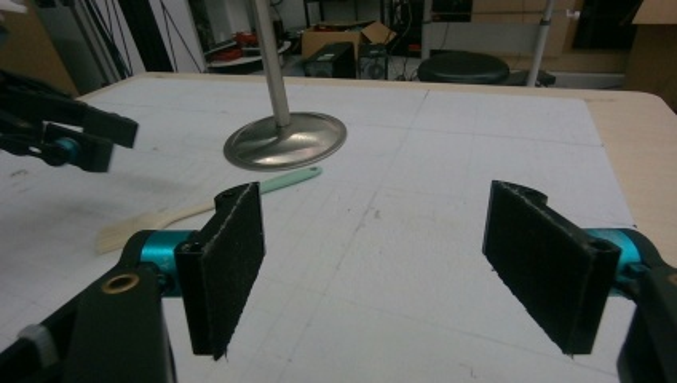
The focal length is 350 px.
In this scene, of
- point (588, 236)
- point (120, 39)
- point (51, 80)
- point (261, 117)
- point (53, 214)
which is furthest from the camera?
point (51, 80)

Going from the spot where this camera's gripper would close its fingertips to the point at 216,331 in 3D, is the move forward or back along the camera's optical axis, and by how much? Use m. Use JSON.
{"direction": "back", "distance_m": 0.041}

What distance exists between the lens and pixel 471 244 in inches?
9.72

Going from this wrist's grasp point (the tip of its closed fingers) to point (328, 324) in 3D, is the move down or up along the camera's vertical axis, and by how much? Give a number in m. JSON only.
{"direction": "down", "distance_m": 0.071}

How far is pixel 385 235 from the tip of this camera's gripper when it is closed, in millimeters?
156

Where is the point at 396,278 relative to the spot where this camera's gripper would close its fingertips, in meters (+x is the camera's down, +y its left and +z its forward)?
(0.049, -0.030, 0.117)

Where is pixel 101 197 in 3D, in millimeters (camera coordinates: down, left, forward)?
(5, 241, 350)

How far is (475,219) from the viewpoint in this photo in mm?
268

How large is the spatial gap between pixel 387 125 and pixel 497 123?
12.4cm

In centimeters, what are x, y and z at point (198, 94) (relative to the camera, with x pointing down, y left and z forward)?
(-16.6, 23.7, 59.0)

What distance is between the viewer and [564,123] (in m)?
0.374

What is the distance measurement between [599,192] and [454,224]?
12.4 centimetres

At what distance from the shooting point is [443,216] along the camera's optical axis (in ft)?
0.903

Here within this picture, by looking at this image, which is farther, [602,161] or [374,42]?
[374,42]

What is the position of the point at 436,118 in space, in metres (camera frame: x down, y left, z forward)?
(-0.089, -0.120, 0.419)

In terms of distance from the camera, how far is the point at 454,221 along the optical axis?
0.269 meters

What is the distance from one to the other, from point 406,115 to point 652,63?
184.3 centimetres

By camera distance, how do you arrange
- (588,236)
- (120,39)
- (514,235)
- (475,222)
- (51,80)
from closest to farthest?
(588,236) → (514,235) → (475,222) → (120,39) → (51,80)

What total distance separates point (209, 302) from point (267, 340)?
0.150 meters

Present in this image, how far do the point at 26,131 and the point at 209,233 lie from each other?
0.225 metres

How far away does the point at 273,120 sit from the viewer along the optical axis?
43.2 centimetres

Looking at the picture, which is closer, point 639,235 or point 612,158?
point 639,235

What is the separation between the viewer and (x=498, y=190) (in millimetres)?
98

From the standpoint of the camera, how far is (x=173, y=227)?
299 millimetres

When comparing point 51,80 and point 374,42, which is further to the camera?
point 374,42

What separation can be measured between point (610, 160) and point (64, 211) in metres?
0.517

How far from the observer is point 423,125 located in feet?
1.336
